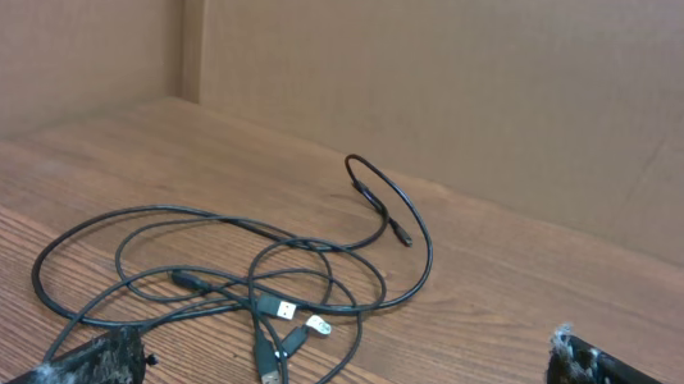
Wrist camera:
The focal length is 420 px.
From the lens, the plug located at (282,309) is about 329 millimetres away.
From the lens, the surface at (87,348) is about 78 millimetres away.
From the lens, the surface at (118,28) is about 623 millimetres away.
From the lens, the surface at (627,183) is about 535 millimetres away.
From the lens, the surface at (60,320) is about 291 millimetres away.
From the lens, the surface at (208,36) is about 688 millimetres away.
